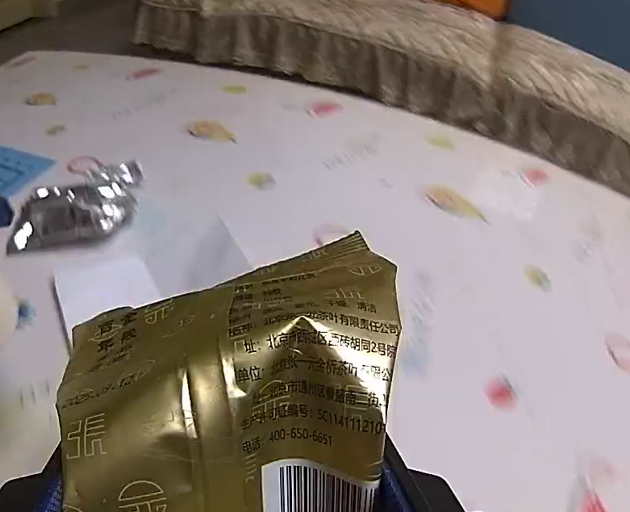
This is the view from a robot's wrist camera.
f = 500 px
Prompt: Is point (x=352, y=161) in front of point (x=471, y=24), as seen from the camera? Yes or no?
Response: yes

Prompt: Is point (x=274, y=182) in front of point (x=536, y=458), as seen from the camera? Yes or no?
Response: no

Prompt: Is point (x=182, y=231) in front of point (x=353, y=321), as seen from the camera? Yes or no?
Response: no

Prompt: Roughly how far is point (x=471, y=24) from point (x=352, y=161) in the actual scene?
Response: Roughly 102.0 cm in a straight line.

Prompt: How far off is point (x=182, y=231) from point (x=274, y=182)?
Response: Looks like 11.6 cm.

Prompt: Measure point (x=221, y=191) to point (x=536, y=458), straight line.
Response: Around 36.2 cm.

